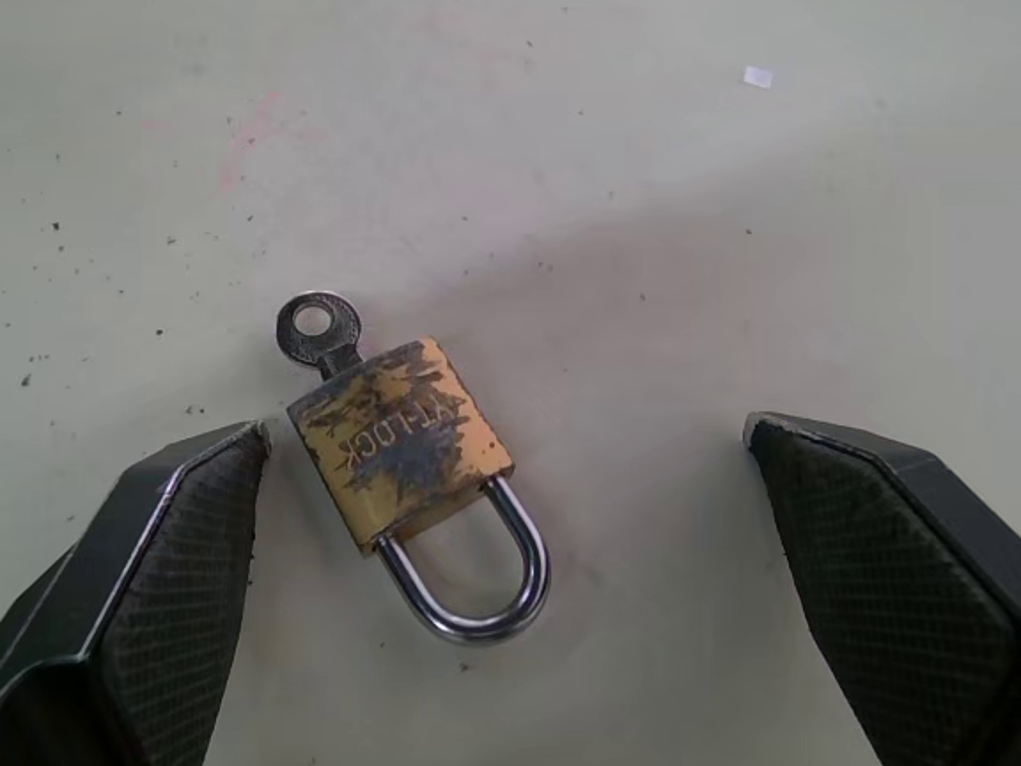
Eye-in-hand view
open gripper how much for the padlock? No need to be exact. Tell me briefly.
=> 2cm
